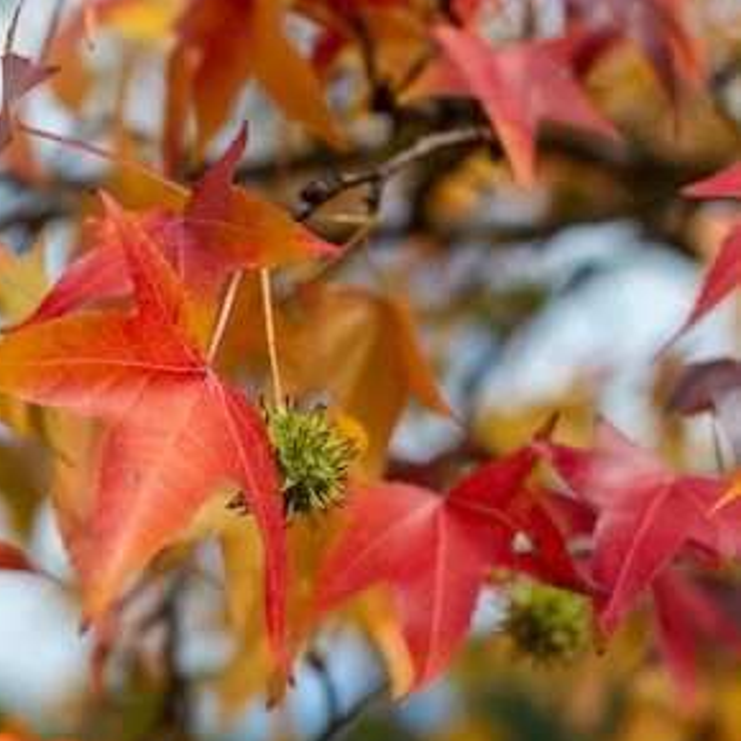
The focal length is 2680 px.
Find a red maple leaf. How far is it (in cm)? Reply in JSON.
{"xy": [149, 422], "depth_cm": 68.0}
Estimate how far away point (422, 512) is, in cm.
77.8
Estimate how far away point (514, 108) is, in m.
0.85
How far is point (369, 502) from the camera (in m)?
0.78
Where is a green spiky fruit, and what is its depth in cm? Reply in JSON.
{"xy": [310, 461], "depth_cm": 73.1}
